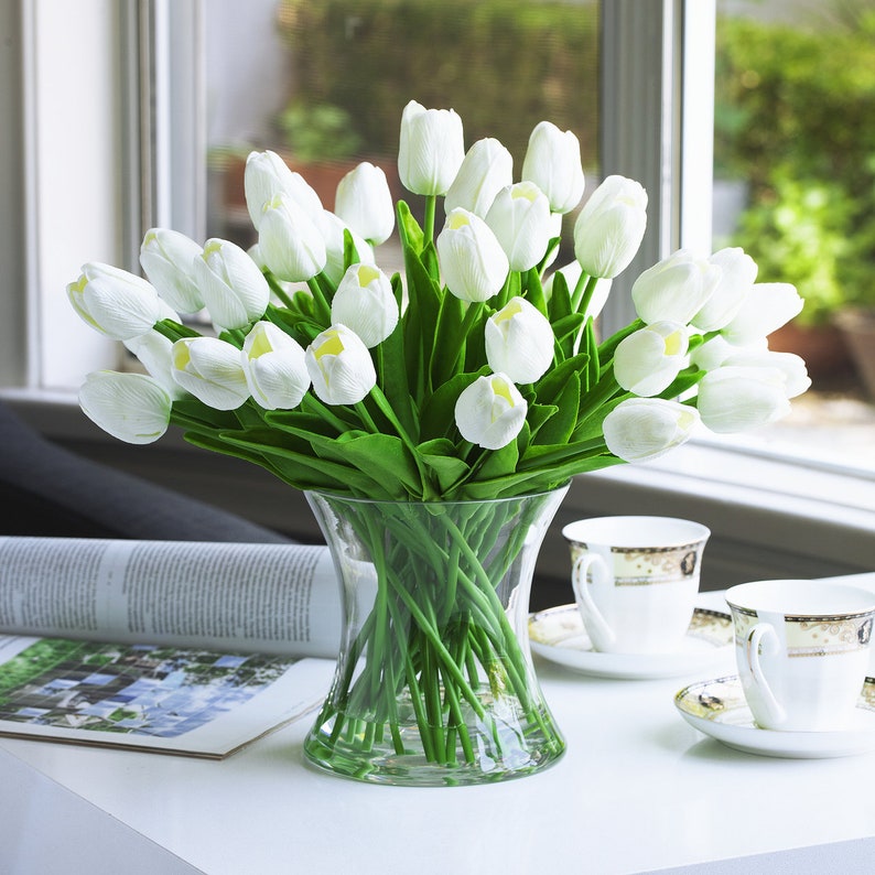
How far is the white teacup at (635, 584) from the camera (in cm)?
176.9
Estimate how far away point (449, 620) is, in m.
1.611
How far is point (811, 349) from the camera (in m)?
5.421
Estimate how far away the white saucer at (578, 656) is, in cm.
180.1
